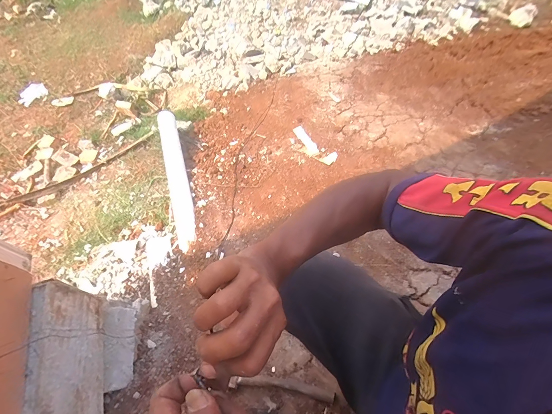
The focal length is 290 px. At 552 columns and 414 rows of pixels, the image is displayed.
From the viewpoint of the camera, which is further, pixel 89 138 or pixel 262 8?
pixel 262 8

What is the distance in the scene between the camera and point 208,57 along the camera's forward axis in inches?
81.44

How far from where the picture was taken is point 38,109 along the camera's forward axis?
1.87 m

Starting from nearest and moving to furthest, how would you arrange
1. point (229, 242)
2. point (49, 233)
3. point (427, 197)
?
point (427, 197), point (229, 242), point (49, 233)

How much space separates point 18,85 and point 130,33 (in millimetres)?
839

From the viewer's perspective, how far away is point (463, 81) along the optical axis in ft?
4.22

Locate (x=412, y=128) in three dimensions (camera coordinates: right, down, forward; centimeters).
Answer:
(56.1, -32.5, 119.9)

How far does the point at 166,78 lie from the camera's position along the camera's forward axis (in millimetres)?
2010

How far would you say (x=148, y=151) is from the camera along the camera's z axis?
5.409ft

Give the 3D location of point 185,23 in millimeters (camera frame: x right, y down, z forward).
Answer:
(-688, -1387, 2203)

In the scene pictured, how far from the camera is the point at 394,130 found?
1.23 m

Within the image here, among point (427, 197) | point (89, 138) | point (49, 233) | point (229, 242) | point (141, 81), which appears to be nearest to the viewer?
point (427, 197)

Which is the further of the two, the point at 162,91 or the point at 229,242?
the point at 162,91

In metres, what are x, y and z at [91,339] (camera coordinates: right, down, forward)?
(-0.442, 0.318, 0.698)

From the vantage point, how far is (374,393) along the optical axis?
42.5cm

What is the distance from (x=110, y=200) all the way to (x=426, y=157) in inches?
58.26

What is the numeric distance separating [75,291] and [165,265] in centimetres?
44.5

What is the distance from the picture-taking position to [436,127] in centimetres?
118.3

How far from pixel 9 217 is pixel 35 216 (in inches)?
5.13

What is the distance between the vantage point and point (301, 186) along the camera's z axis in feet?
4.06

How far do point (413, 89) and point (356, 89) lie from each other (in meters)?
0.28

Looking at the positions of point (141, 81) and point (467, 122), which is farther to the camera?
point (141, 81)

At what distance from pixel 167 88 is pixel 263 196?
124.1 centimetres
